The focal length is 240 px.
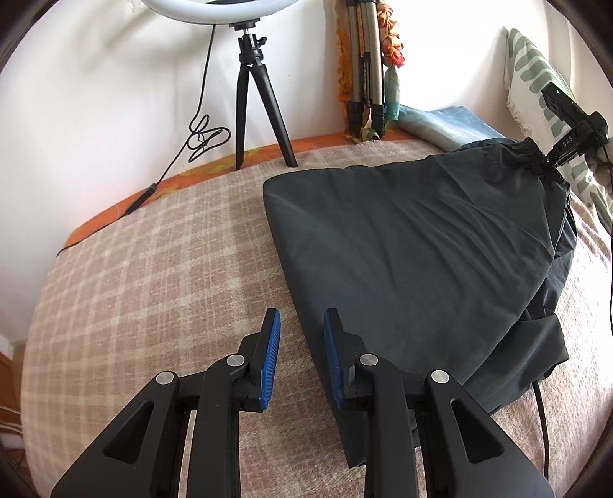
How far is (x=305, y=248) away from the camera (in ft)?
0.604

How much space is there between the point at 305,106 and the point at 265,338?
407 millimetres

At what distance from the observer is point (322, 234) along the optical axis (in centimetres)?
19.6

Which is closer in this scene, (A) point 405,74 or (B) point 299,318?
(B) point 299,318

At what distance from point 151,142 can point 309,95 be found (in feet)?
0.956

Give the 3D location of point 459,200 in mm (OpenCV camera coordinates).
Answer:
(177, -59, 216)

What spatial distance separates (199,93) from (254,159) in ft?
0.506

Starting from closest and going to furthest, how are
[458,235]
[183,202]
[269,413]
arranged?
[269,413] → [458,235] → [183,202]

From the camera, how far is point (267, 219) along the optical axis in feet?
0.725

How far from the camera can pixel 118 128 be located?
26.9cm

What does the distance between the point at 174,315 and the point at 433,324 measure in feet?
0.649

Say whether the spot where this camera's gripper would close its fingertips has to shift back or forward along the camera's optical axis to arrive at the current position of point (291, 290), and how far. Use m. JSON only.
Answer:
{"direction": "forward", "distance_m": 0.036}

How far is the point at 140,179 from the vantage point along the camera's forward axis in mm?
353

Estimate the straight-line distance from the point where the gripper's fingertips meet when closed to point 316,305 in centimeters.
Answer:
2.0

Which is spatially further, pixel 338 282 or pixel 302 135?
pixel 302 135

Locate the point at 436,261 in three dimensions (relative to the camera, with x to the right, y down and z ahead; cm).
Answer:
(10.9, 0.7, 16.9)

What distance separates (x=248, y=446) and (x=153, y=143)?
1.440ft

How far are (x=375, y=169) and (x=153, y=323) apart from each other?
28.2 centimetres

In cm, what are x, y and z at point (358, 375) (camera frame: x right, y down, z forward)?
(2.0, 4.2, 7.2)

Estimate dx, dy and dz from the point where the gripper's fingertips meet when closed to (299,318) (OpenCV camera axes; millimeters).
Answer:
(-1, 8, 21)

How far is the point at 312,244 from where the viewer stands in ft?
0.613

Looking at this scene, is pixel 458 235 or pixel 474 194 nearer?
pixel 458 235

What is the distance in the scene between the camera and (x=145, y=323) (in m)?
0.166

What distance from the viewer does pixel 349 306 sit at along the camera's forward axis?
149mm

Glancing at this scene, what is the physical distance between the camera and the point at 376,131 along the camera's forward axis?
0.341 meters

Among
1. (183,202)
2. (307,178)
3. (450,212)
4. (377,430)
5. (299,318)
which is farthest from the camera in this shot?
(183,202)

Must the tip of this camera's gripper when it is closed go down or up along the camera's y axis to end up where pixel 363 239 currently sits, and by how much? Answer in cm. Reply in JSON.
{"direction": "up", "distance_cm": 4.6}
